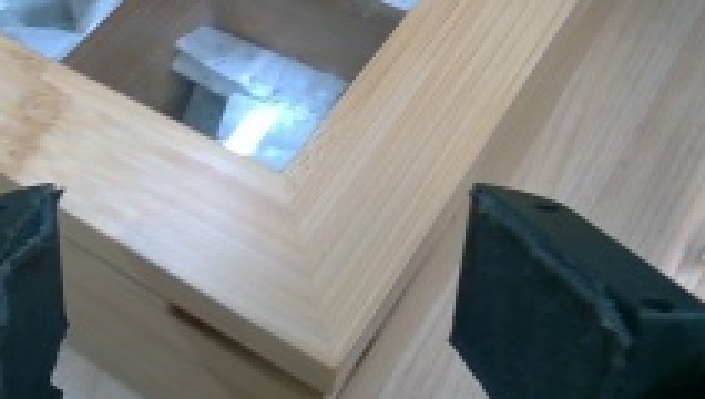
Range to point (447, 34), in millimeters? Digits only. 138
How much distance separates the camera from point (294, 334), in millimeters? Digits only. 104
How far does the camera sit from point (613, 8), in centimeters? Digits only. 27.7
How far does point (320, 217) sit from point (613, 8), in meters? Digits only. 0.199
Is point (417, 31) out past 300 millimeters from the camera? nope
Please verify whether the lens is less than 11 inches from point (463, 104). yep
